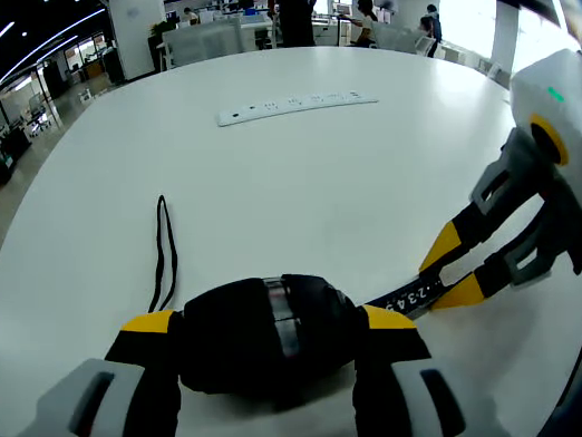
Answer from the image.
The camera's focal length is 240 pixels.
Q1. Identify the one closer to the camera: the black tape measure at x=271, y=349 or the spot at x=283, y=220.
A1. black tape measure at x=271, y=349

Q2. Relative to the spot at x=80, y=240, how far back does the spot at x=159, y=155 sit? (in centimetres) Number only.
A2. 9.2

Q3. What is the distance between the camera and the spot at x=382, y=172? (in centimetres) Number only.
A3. 25.0

